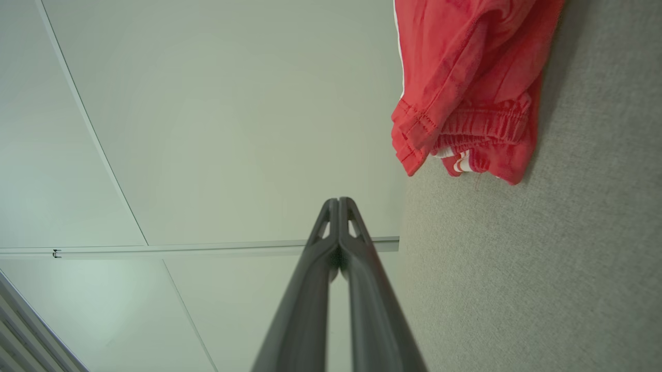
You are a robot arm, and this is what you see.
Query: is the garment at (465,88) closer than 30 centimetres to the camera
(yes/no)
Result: yes
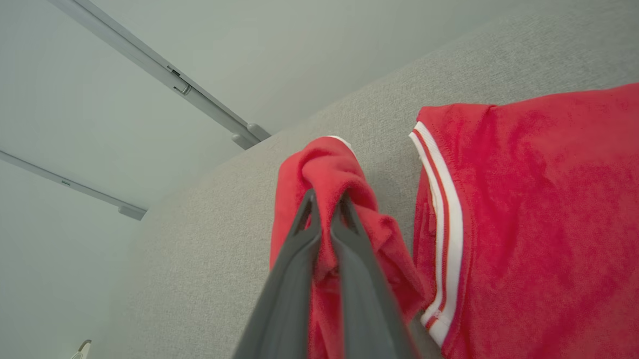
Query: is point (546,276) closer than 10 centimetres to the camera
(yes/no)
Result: no
